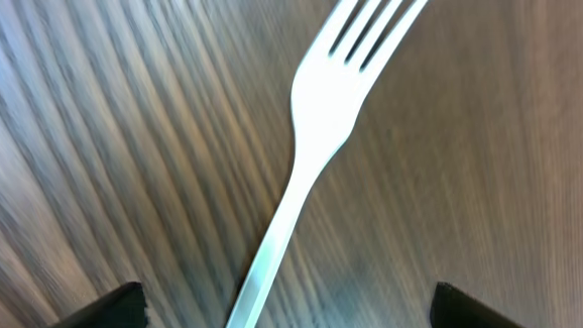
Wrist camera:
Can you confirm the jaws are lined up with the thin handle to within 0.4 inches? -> no
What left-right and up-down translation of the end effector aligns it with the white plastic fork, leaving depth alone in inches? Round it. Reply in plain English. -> The gripper is lined up with the white plastic fork once it moves 1 inch to the right and 2 inches up.
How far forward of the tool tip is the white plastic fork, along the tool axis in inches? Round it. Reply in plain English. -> Along where the gripper points, the separation between its tips and the white plastic fork is 2 inches.
